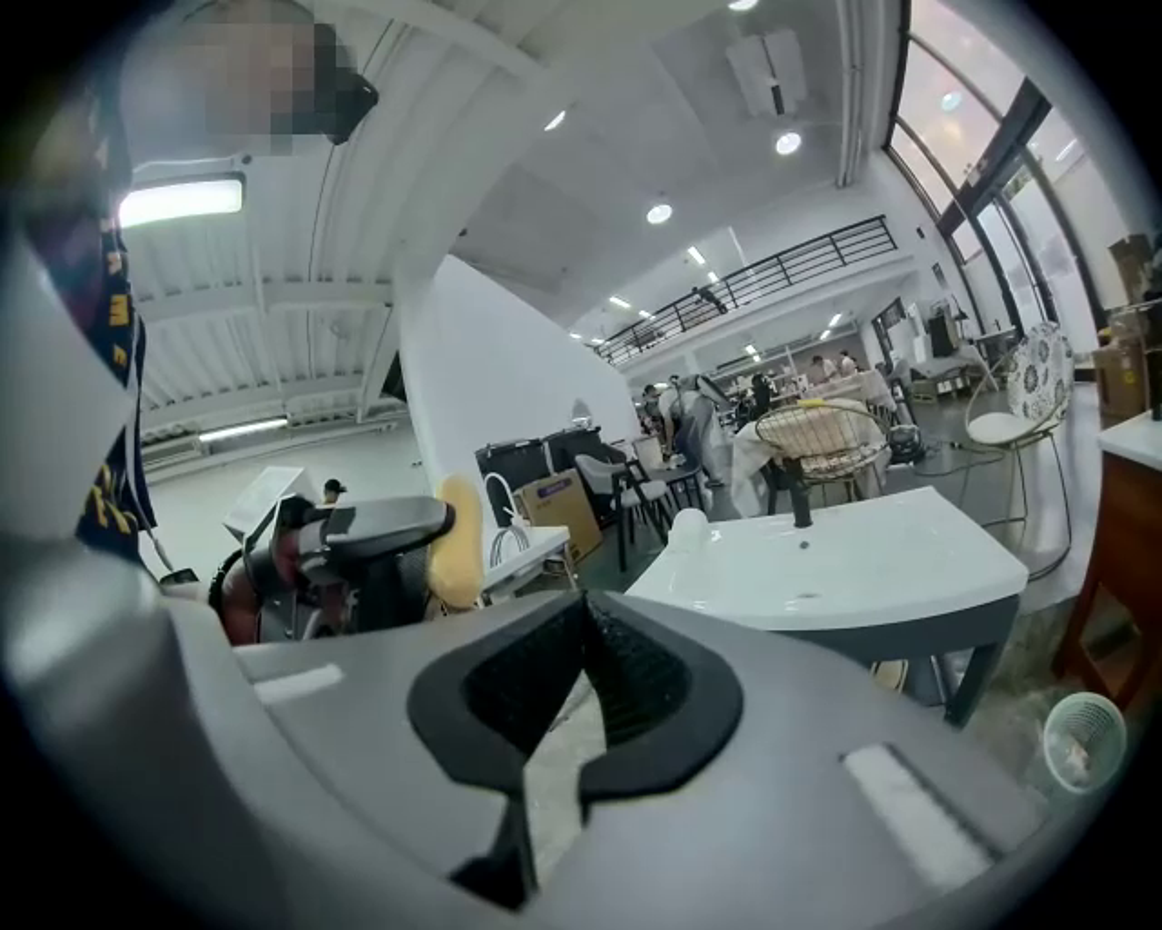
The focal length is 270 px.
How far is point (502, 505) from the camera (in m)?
1.913
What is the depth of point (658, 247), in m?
5.155
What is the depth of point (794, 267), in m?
3.764
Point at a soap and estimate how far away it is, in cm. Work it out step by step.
Position in the image: (456, 542)
Edge pixels: (434, 542), (482, 542)
Span in the image = 482 - 434 = 48 px
Real span ≈ 3.1 cm
Depth = focal length · real span / span in the image = 270 · 3.1 / 48 = 17.4 cm
